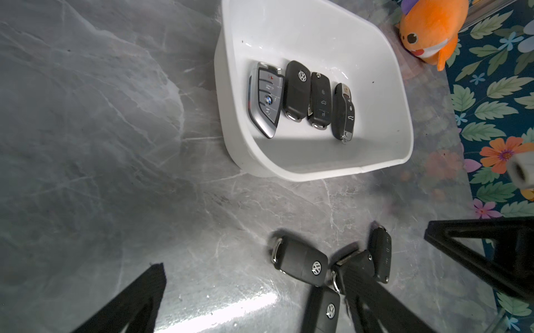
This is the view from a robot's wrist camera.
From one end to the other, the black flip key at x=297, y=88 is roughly 66 millimetres.
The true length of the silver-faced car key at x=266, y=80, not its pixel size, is 71 millimetres.
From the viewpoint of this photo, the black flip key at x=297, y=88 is 214 millimetres away.
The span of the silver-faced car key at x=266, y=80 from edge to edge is 37 millimetres.
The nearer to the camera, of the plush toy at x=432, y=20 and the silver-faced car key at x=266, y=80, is the silver-faced car key.
